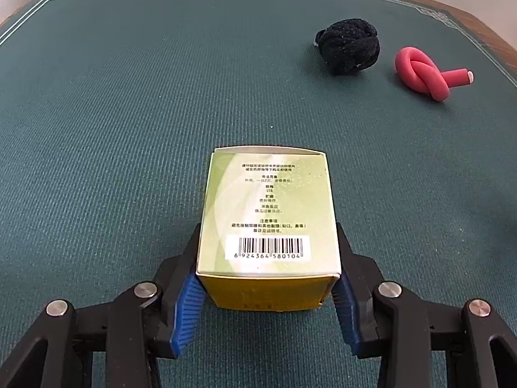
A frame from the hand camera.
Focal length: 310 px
Q1. Would you be wrong to say the knotted pink foam tube is in neither the centre nor the right of the picture?
A1. yes

Q2. Pushing the knotted pink foam tube leftward: does that bring it nearer the image centre?
A2. yes

